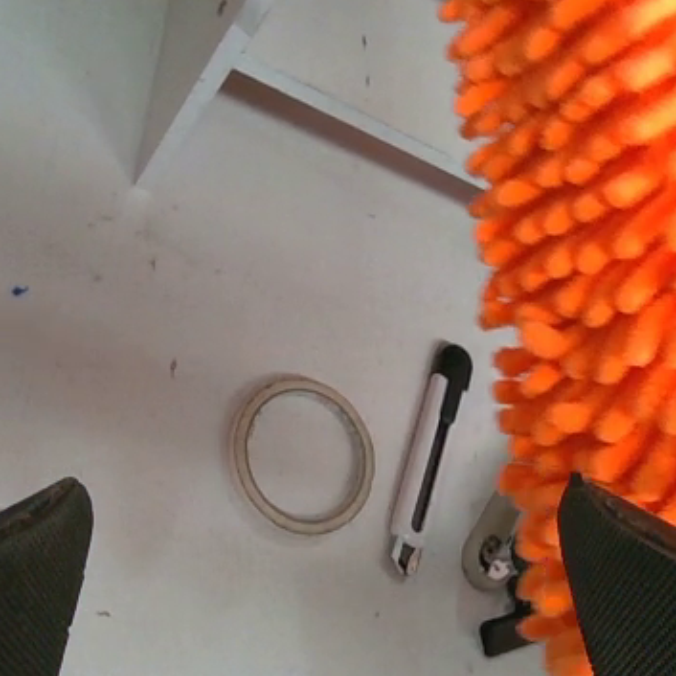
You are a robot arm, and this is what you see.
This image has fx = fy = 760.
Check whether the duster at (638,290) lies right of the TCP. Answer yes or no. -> Yes.
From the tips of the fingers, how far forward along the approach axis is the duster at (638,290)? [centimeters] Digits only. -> 3.8
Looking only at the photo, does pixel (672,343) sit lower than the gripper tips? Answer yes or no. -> No.
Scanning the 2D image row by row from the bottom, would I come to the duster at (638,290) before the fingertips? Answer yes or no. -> No.
